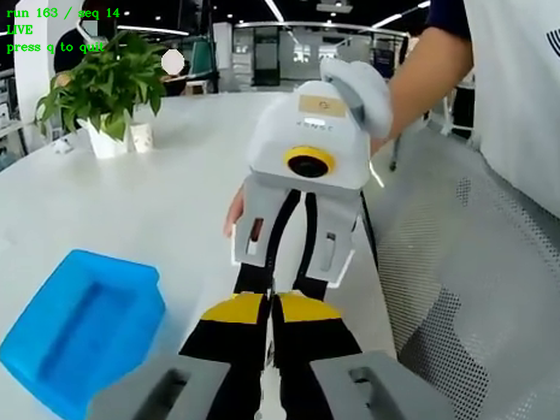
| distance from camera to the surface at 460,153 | 23 cm |
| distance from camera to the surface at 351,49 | 459 cm |
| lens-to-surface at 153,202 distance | 40 cm |
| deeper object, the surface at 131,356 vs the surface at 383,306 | The surface at 383,306 |
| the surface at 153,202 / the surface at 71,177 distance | 31 cm |
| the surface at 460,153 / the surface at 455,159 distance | 1 cm |
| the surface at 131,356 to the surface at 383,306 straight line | 24 cm |
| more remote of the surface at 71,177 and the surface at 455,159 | The surface at 71,177 |
